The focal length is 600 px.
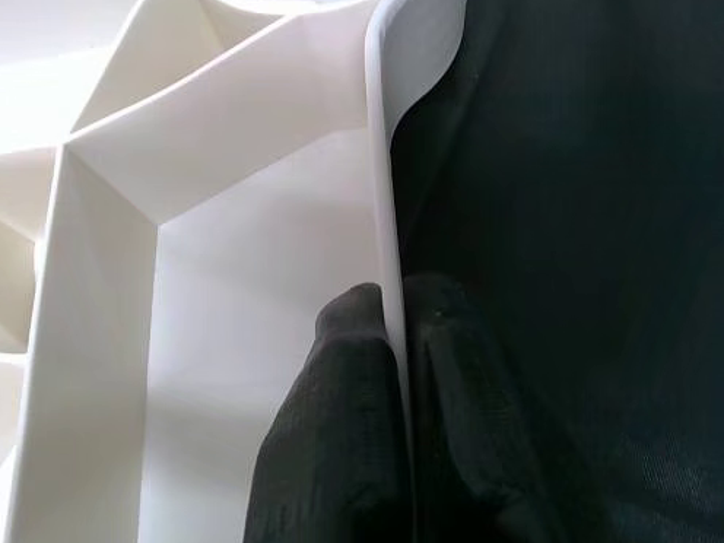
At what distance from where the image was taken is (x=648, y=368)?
12.5 cm

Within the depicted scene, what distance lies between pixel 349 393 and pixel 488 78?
4.64 inches

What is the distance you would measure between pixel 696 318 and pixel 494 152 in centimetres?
5.9

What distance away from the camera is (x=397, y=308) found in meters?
0.077

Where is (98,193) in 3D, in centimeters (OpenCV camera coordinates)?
(-5.9, -1.7, 13.0)

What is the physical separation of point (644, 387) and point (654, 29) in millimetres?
93

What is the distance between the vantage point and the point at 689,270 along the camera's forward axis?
13.0 cm

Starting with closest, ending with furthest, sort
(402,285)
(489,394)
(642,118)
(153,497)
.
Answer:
1. (489,394)
2. (402,285)
3. (153,497)
4. (642,118)

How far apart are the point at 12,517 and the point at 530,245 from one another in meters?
0.114

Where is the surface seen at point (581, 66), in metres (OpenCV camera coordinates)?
(0.056, -0.053, 0.154)

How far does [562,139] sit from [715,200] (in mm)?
36

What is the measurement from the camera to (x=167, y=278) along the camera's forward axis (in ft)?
0.453

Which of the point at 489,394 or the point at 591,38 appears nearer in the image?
the point at 489,394

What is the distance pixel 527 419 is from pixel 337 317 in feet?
0.093

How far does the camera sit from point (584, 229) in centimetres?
13.8

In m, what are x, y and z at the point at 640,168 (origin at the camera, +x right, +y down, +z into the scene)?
(0.065, -0.024, 0.142)

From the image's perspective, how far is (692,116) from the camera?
0.472ft

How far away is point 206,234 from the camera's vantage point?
0.140m

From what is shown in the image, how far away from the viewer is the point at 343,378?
0.065 meters

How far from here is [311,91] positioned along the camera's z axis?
0.127 metres

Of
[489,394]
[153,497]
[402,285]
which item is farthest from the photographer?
[153,497]

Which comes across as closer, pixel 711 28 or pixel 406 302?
pixel 406 302
